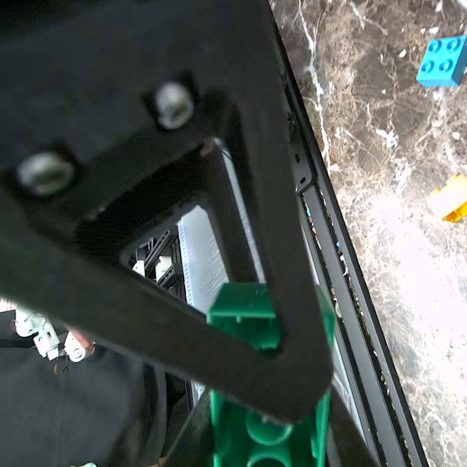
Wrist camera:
The breadth of the blue cube is about 3.6 cm.
